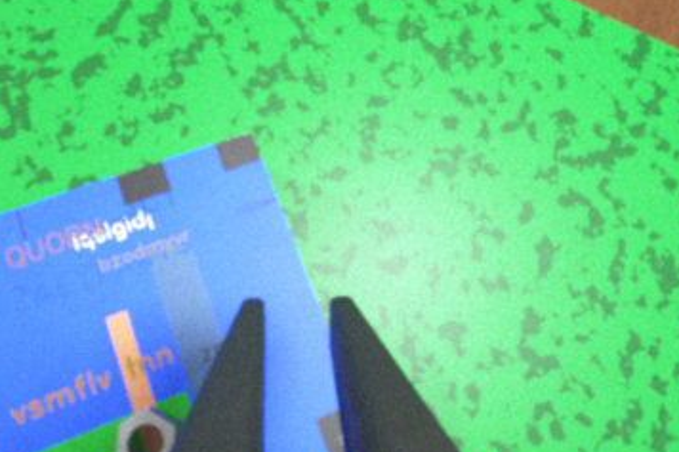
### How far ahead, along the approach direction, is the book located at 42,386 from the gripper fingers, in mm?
22 mm ahead.

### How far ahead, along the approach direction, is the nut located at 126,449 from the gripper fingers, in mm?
8 mm ahead.

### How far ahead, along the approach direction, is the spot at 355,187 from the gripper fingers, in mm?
89 mm ahead.

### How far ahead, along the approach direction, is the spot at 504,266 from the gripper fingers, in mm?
78 mm ahead.

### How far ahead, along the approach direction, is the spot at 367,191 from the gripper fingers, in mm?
89 mm ahead.

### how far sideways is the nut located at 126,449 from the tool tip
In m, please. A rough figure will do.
My estimate is 0.05 m to the left.

